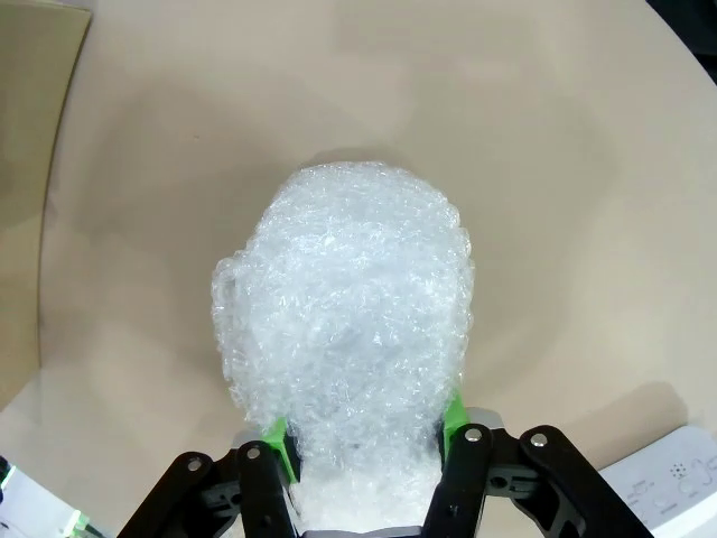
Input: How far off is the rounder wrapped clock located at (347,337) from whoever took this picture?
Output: 11.9 cm.
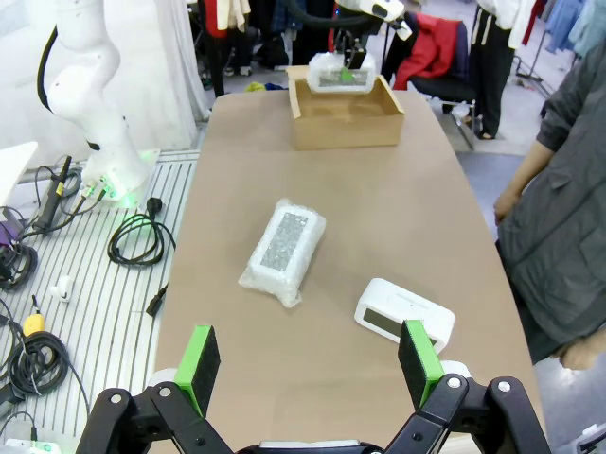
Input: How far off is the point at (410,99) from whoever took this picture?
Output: 90.1 cm.
